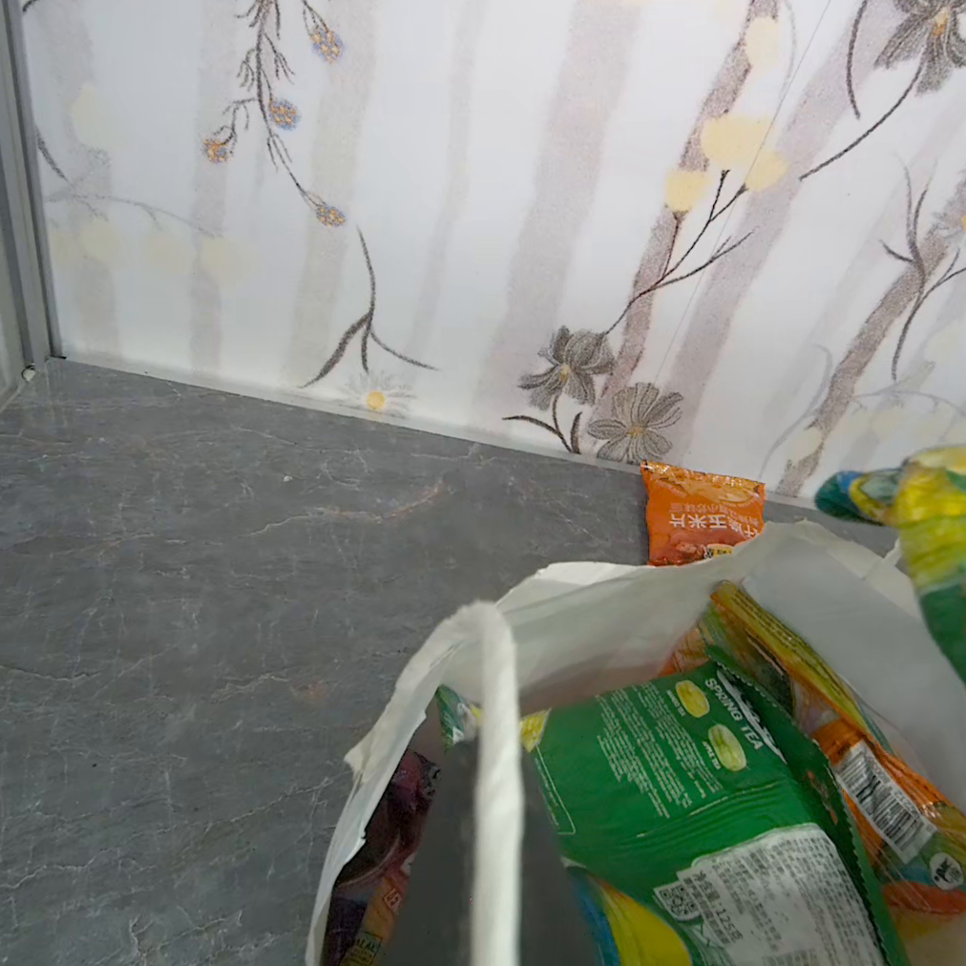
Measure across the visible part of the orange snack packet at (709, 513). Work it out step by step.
True size ≈ 11.8 cm
Edges: (646, 513), (763, 513)
Size in pixels = 763 − 646 = 117 px
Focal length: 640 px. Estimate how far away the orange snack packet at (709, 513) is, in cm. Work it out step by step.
Depth = focal length × true size / size in pixels = 640 × 11.8 / 117 = 64.5 cm
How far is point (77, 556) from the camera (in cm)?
43.9
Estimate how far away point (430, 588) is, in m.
0.501
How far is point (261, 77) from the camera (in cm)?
50.0
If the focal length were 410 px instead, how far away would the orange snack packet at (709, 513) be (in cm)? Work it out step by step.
Depth = focal length × true size / size in pixels = 410 × 11.8 / 117 = 41.4 cm
